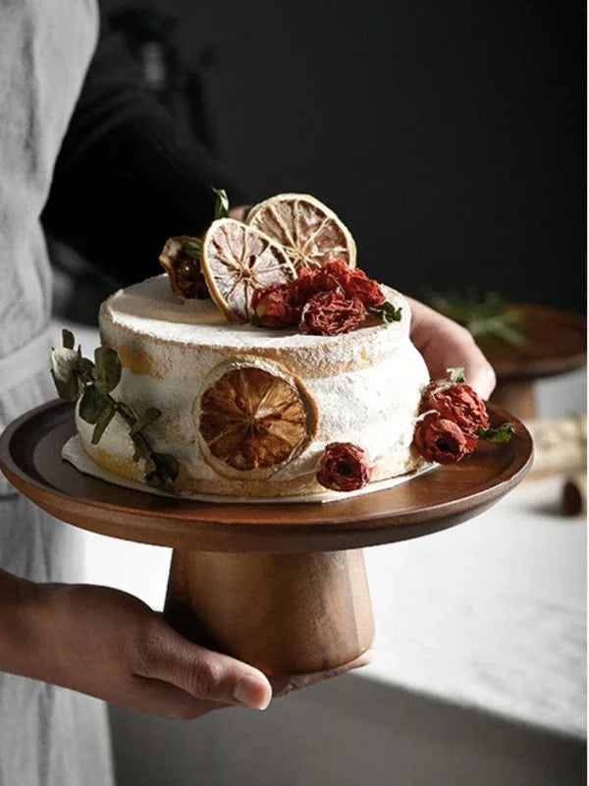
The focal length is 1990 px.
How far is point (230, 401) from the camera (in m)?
0.955
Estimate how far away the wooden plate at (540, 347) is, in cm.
197.1
